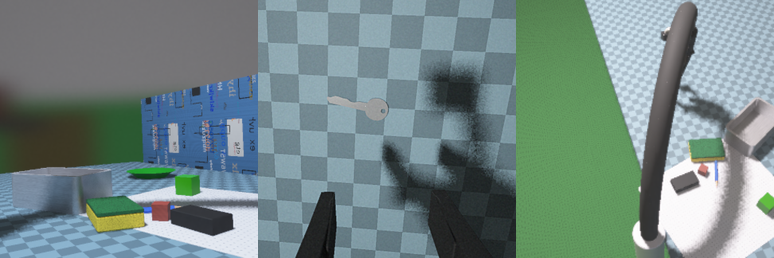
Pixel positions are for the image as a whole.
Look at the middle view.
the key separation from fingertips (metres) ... 0.11
